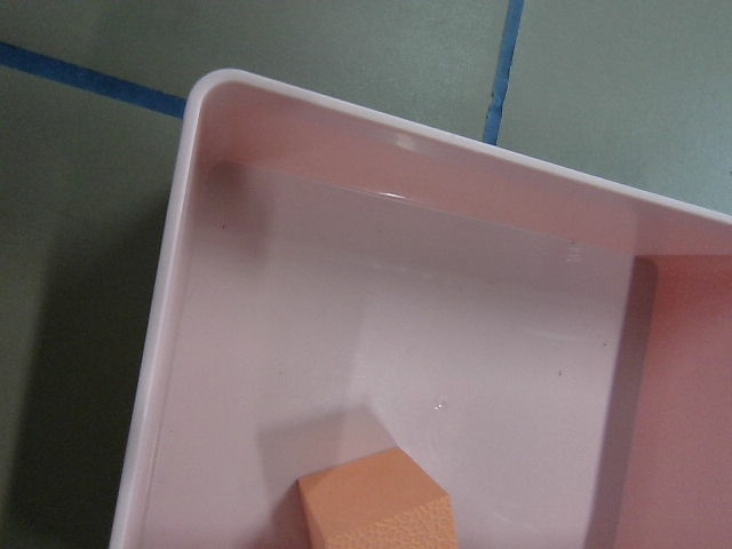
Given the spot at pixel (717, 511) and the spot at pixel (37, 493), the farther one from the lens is the spot at pixel (717, 511).
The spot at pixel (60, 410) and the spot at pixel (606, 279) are 32.7 centimeters apart.
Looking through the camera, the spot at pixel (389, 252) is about 30.1 centimeters away.
